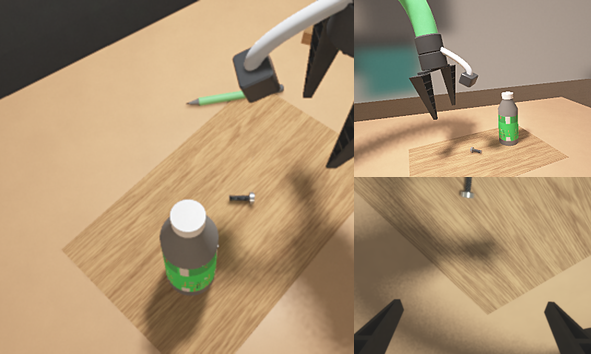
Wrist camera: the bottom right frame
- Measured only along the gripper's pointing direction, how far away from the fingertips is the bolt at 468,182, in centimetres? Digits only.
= 11.4
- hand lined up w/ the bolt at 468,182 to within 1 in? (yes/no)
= no
